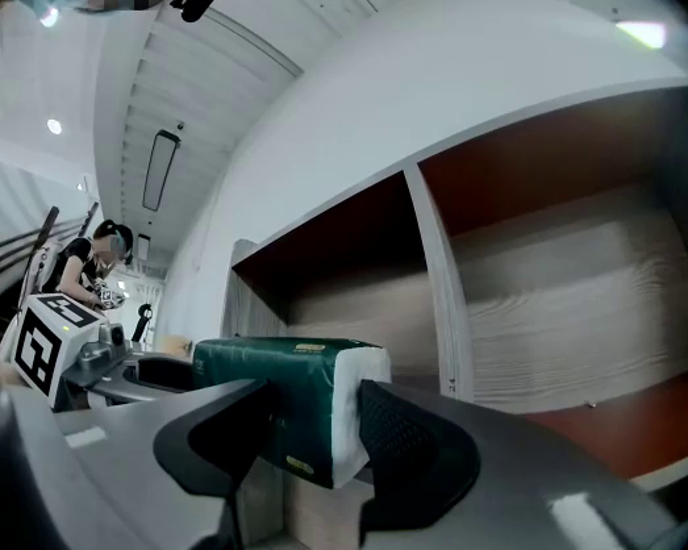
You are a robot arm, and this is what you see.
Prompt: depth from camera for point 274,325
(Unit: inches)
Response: It's 13.8 in away.

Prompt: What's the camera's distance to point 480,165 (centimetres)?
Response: The depth is 13.5 cm.

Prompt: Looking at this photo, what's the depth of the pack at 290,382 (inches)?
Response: Close to 3.6 in.

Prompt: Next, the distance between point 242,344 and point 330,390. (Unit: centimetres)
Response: Around 6.5 cm, point to point.

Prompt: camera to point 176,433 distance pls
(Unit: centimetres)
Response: About 3.3 cm from the camera.

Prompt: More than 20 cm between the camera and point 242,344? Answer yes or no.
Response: no

